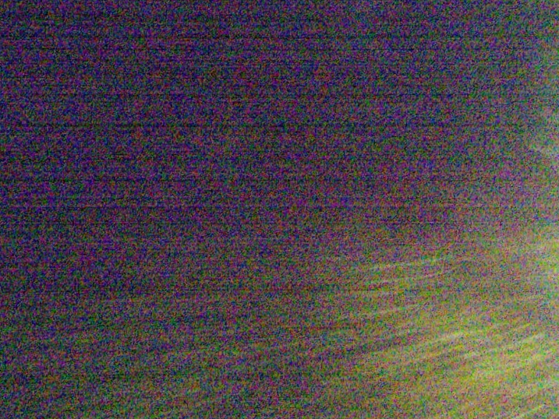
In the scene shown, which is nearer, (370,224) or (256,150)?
(370,224)

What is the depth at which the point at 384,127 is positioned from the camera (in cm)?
723

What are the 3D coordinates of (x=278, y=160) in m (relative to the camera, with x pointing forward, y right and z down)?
(5.41, -0.01, -0.34)

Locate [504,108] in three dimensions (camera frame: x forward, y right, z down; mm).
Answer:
(10000, 2927, -1265)

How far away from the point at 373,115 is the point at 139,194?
393 cm

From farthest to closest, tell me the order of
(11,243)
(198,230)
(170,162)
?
(170,162) > (198,230) > (11,243)

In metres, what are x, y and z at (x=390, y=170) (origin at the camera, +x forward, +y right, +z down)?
(5.89, 0.85, -0.29)

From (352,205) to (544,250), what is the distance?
5.38 feet

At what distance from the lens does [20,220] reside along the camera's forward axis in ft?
12.3

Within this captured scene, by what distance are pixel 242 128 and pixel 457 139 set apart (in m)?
2.33

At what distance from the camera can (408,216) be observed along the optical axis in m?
5.31

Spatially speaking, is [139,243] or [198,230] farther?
[198,230]

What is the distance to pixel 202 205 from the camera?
442 cm

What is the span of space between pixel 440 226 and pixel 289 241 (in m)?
1.37

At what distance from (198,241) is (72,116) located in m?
1.90

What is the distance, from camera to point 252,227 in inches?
176

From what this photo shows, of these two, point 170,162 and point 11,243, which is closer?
point 11,243

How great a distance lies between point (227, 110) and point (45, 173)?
2.48 metres

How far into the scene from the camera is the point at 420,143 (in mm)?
6781

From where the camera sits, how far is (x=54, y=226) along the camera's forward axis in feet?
12.5

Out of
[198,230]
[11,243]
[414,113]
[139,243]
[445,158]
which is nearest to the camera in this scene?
[11,243]

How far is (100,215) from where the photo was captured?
158 inches

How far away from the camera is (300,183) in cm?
511
